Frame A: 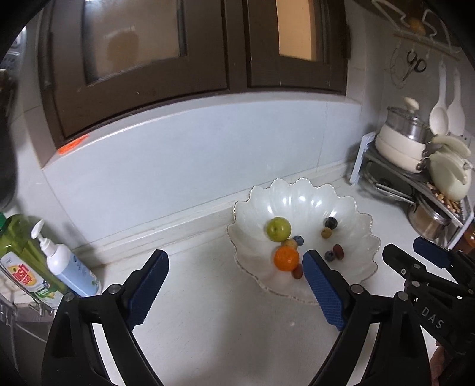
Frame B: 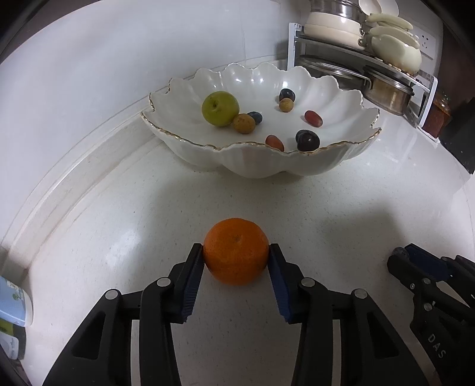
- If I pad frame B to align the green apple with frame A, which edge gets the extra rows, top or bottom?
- Top
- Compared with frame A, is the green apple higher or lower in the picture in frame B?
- Higher
